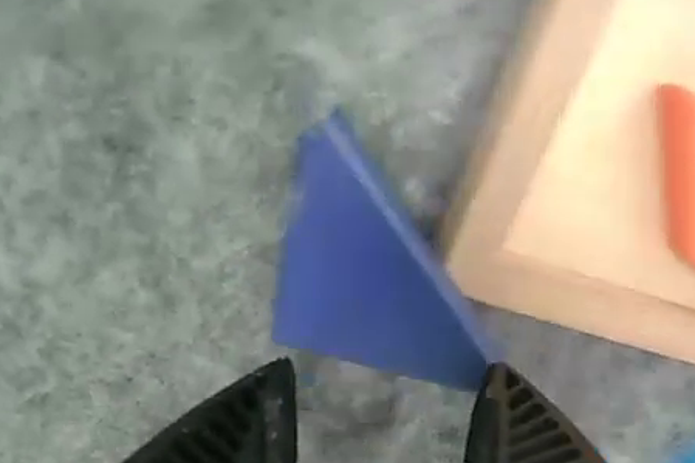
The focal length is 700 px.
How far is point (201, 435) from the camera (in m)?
0.105
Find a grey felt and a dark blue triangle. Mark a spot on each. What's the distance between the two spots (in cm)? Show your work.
Grey felt: at (28, 135), depth ≈ 11.9 cm
Dark blue triangle: at (361, 282), depth ≈ 13.7 cm
Difference across the image ≈ 6.2 cm
Depth difference = 13.7 - 11.9 = 1.8 cm
Total distance = √(difference across the image² + depth difference²) = √(6.2² + 1.8²) = 6.5 cm
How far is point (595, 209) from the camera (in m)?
0.143
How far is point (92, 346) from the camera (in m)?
0.137
